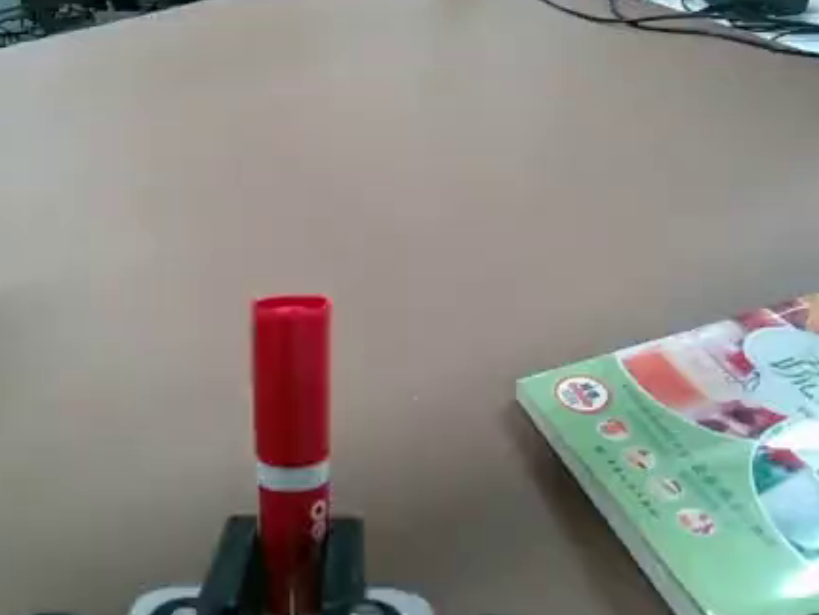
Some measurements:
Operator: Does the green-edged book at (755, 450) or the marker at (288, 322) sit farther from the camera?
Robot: the green-edged book
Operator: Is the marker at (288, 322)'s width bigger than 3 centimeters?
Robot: nope
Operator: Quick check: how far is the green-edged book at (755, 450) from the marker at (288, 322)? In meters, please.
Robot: around 0.31 meters
